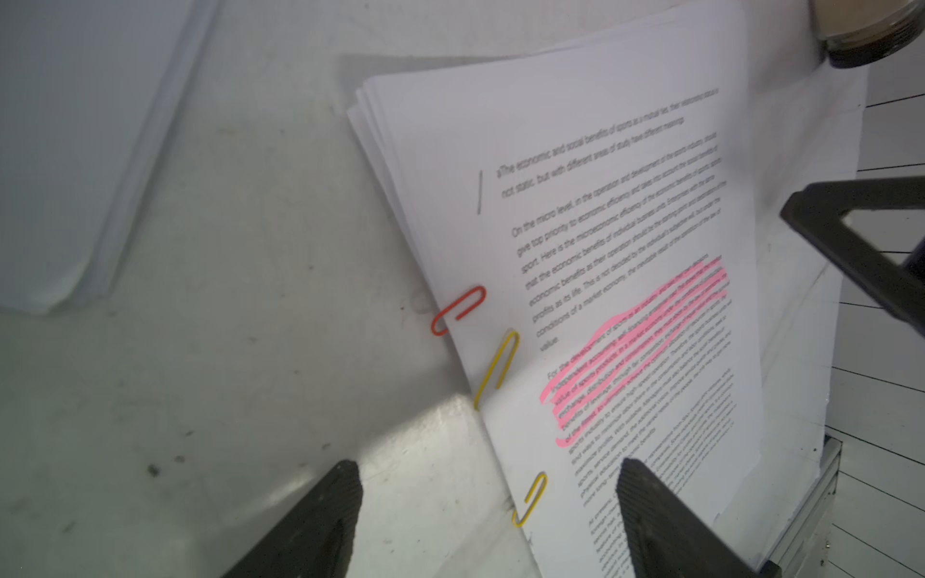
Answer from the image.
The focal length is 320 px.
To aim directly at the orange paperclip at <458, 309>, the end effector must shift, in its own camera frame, up.
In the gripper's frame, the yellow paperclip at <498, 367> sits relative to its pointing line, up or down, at 1.1 cm up.
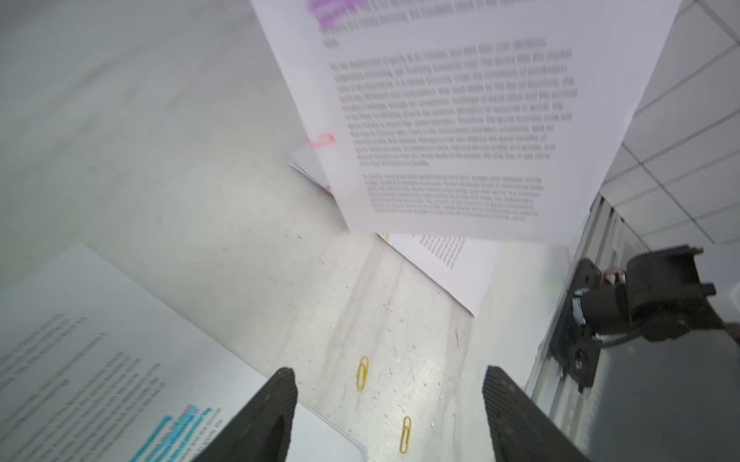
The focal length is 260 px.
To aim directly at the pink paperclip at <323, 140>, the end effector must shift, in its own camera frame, up.
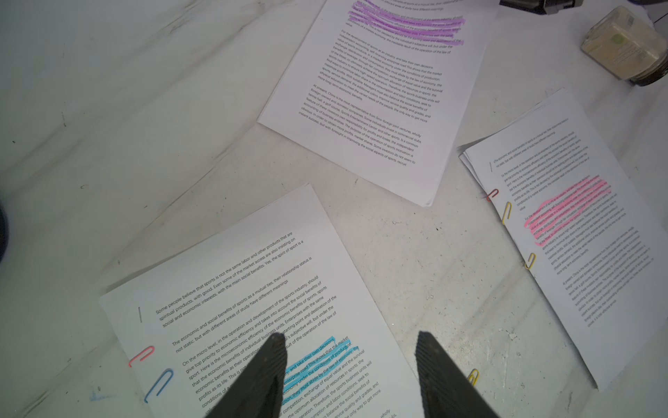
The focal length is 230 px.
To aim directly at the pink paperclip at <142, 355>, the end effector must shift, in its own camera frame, down.
